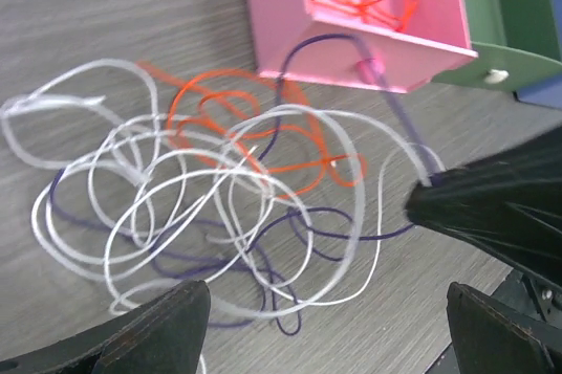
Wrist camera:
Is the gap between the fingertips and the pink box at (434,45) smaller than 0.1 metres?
No
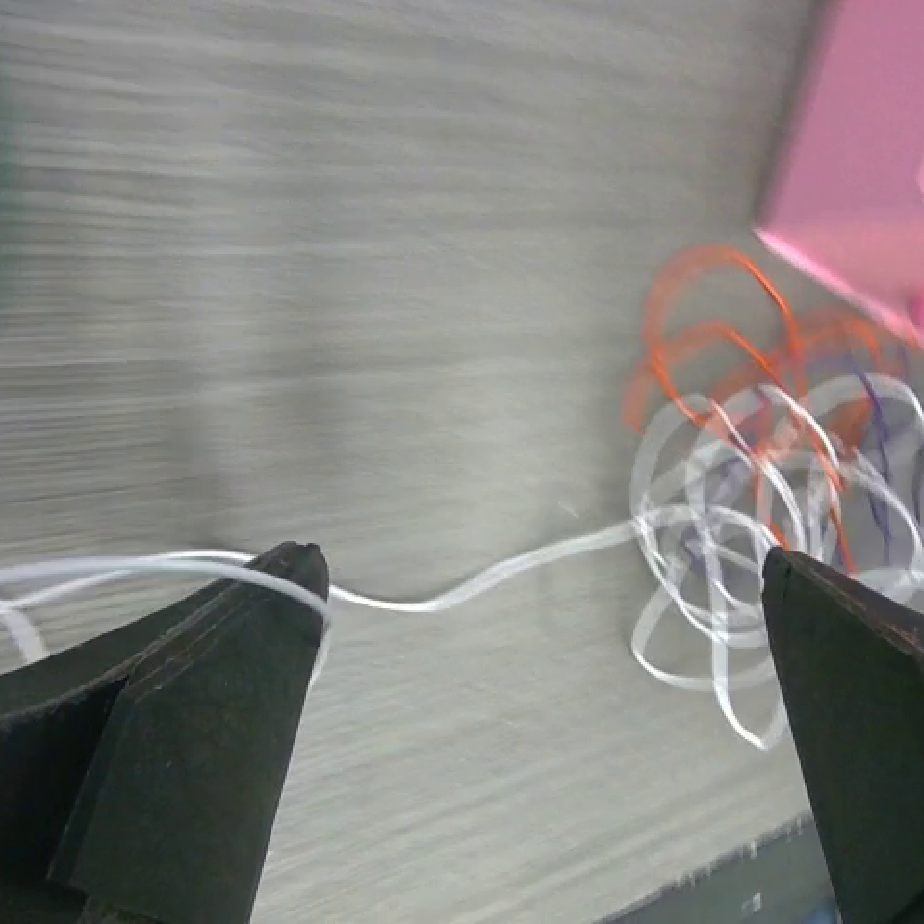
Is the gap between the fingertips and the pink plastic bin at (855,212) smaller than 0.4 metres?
Yes
